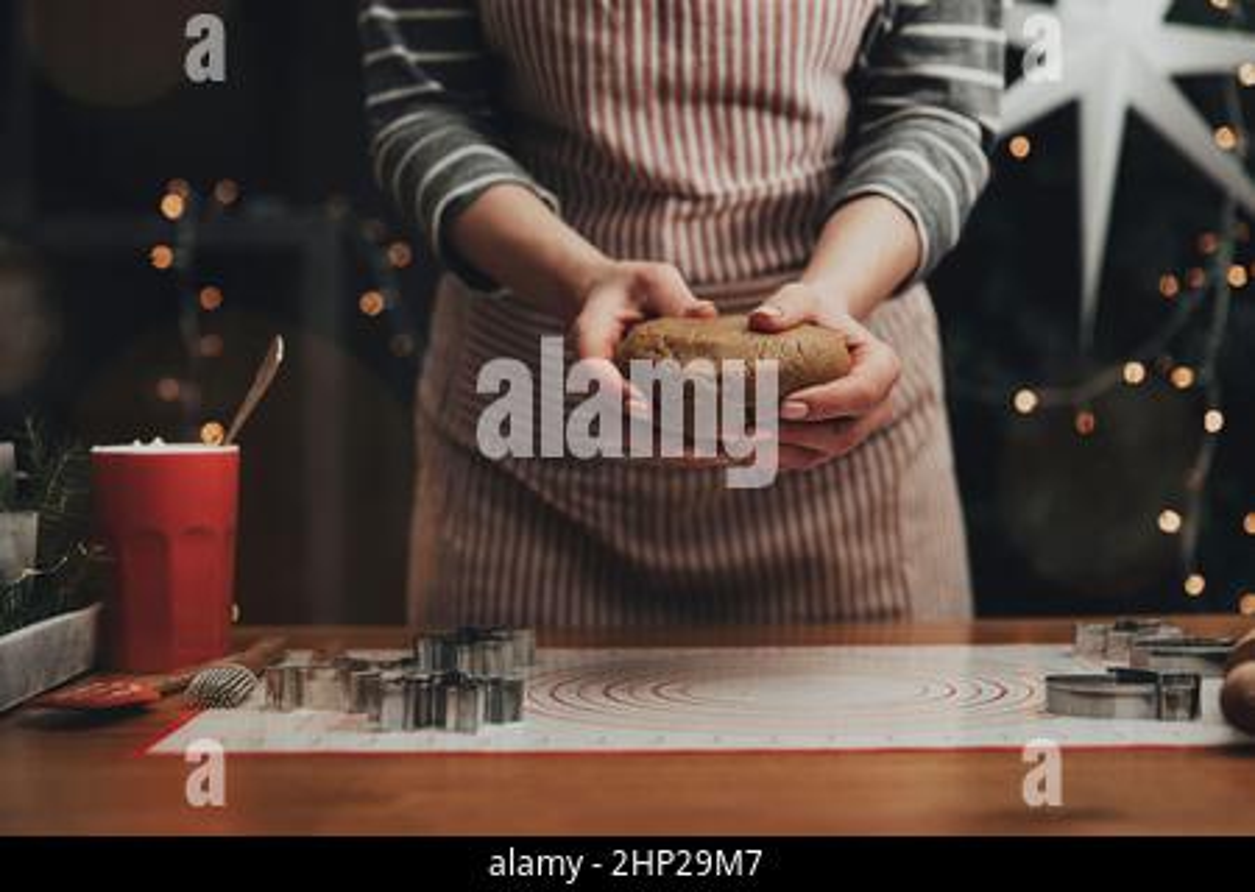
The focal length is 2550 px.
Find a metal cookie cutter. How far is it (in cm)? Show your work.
Location: (1125, 695)
Opposite edges: (1047, 695), (1200, 695)
Apparent size = 1200 - 1047 = 153 px
Physical size: about 8.2 cm
Distance from the camera = focal length * physical size / apparent size = 2550 * 8.2 / 153 = 136.7 cm
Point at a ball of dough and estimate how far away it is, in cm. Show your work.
Location: (740, 344)
Opposite edges: (626, 338), (849, 358)
Apparent size = sqrt((849 - 626)^2 + (358 - 338)^2) = 224 px
Physical size: about 13.4 cm
Distance from the camera = focal length * physical size / apparent size = 2550 * 13.4 / 224 = 152.5 cm
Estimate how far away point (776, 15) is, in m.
1.94
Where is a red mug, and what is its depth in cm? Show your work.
Location: (168, 550)
Opposite edges: (165, 447), (165, 670)
Apparent size = 670 - 447 = 223 px
Physical size: about 13.5 cm
Distance from the camera = focal length * physical size / apparent size = 2550 * 13.5 / 223 = 154.4 cm
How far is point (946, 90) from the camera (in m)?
1.94
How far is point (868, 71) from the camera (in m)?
2.00
